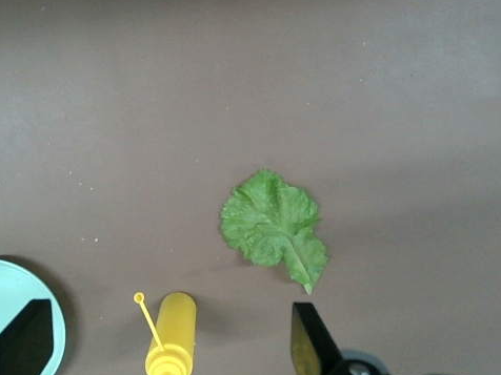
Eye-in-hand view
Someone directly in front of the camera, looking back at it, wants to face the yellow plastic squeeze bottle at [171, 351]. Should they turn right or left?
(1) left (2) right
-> (2) right
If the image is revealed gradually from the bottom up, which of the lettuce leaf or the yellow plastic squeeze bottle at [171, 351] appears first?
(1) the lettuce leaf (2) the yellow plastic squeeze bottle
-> (2) the yellow plastic squeeze bottle
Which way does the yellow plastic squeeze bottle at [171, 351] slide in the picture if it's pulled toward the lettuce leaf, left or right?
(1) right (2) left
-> (1) right
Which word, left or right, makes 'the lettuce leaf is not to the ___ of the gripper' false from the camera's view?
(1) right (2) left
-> (1) right
